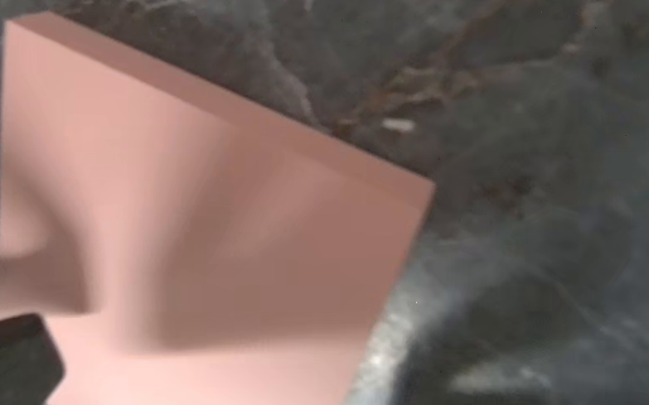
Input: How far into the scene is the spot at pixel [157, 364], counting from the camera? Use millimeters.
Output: 107 mm.
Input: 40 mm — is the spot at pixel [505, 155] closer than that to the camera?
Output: No.
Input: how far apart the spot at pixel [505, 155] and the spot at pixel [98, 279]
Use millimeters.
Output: 75 mm.
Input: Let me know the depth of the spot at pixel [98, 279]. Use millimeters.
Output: 104 mm.
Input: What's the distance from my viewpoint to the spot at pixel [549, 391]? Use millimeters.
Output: 97 mm.
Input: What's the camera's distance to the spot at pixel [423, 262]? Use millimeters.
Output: 95 mm.
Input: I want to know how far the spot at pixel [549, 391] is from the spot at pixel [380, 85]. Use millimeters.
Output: 52 mm.
